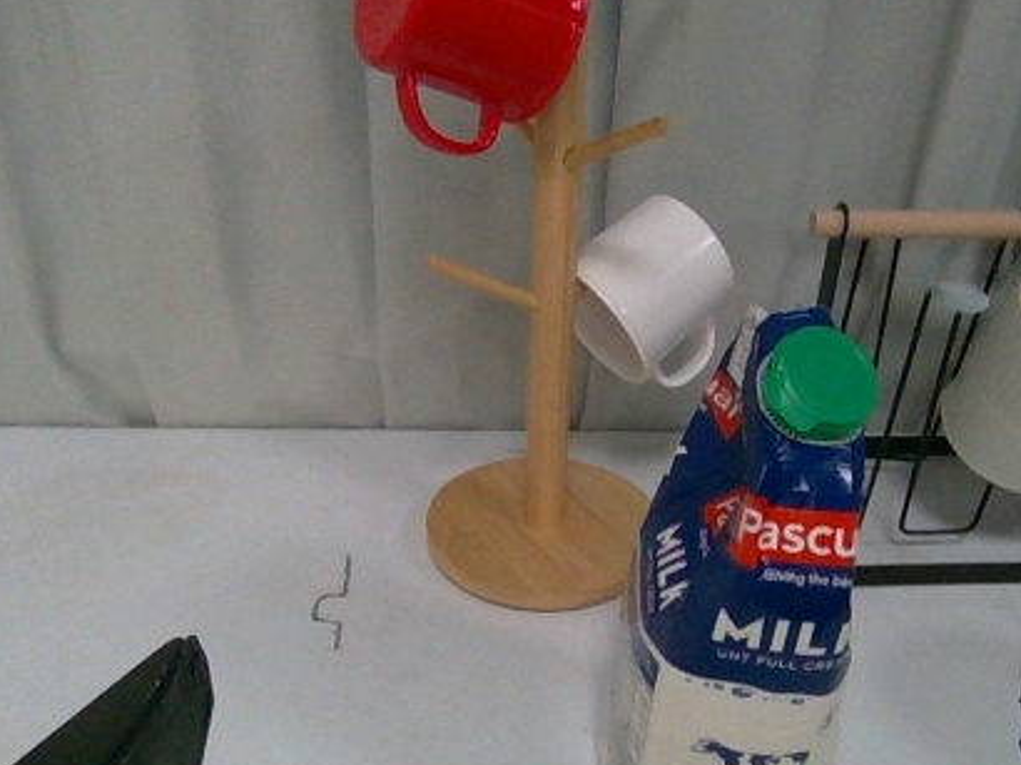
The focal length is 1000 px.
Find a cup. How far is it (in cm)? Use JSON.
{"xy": [653, 275], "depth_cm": 46.5}
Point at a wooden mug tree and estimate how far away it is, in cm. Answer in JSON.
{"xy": [534, 529], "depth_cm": 52.5}
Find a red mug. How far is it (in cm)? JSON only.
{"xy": [471, 6], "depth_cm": 35.7}
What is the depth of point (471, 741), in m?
0.42
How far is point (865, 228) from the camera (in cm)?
47.2
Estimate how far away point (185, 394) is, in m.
0.61
